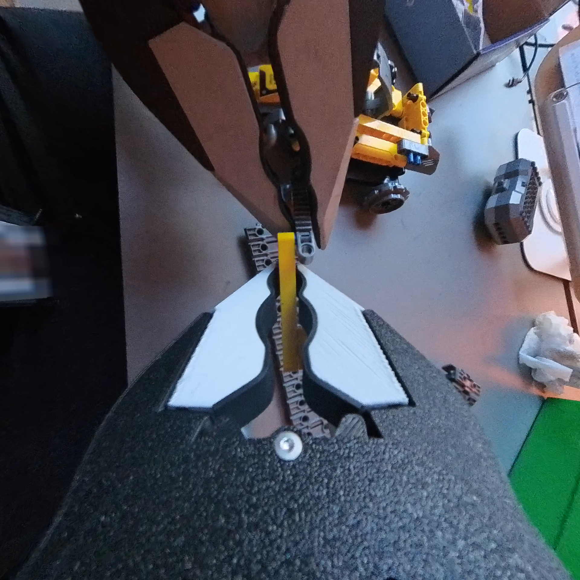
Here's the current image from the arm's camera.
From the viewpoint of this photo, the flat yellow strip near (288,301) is 12 cm away.
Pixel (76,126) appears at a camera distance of 22 cm.
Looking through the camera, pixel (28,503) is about 19 cm away.
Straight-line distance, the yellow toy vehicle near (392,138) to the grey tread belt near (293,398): 21 cm.
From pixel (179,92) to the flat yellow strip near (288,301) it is 9 cm.
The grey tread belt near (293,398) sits 18 cm from the camera.
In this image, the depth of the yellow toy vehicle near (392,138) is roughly 19 cm.
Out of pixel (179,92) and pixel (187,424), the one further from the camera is pixel (179,92).
